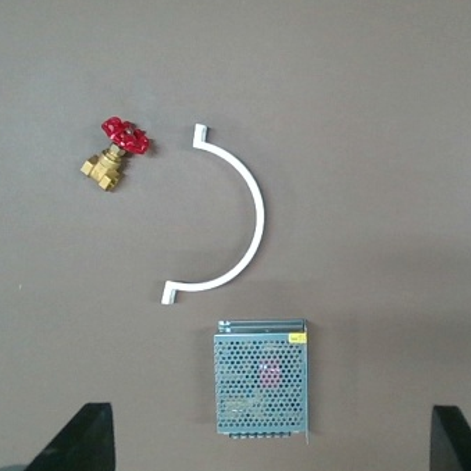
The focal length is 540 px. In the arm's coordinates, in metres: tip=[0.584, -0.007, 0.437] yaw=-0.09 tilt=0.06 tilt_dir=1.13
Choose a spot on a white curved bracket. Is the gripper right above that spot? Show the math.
White curved bracket: at (172, 286)
Spot straight below the gripper: (289, 275)
Error right in the picture ≈ -0.125 m
Error up in the picture ≈ -0.006 m
Picture right, in the arm's axes = (cos(yaw), sin(yaw)) = (cos(-0.09), sin(-0.09)) = (0.996, -0.090)
Picture up, in the arm's axes = (-sin(yaw), cos(yaw)) = (0.090, 0.996)
Move = error right × picture right + error up × picture up = -0.125 × (0.996, -0.090) + (-0.006) × (0.090, 0.996) = (-0.125, 0.005) m
Target = tip + move = (0.584, -0.007) + (-0.125, 0.005) = (0.459, -0.002) m
Length of the move = √((-0.125)² + 0.005²) = 0.125 m
Lined up (within 0.02 m)? 0.125 ≥ 0.02, so no
